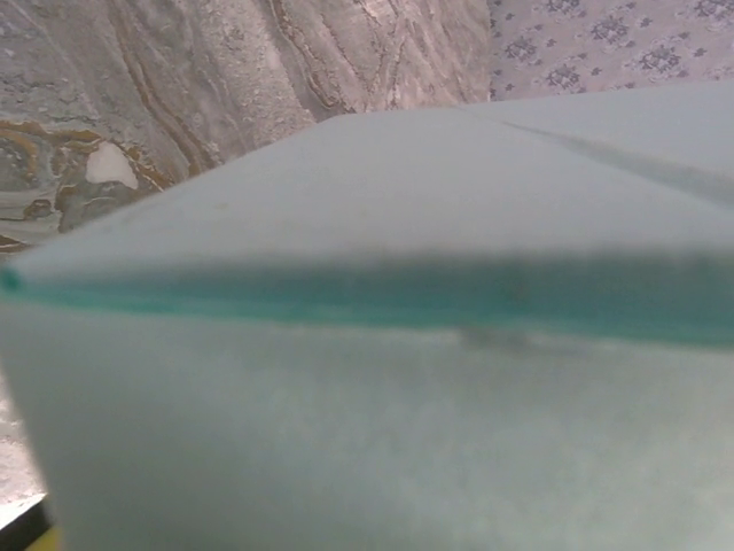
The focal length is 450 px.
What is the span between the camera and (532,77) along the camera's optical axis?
2.324ft

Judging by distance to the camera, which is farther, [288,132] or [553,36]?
[553,36]

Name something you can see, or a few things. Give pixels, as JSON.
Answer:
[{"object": "box", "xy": [379, 426]}]

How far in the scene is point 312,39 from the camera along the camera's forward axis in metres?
0.30

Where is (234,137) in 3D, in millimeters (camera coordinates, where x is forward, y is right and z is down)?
(243, -75, -75)

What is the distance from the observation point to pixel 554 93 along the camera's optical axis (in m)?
0.69

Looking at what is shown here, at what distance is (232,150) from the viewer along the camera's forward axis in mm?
242

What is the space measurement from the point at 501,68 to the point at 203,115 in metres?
0.64

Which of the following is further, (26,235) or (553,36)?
(553,36)

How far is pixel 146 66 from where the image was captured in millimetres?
197

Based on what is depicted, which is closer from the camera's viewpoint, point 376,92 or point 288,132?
point 288,132

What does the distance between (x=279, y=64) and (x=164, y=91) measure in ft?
0.29

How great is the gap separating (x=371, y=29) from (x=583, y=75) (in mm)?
454

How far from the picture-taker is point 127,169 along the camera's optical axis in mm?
191

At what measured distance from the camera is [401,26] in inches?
16.40

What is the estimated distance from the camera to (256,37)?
0.26 m

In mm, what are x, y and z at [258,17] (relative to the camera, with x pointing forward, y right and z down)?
(257, -66, -149)

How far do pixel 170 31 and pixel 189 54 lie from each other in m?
0.01
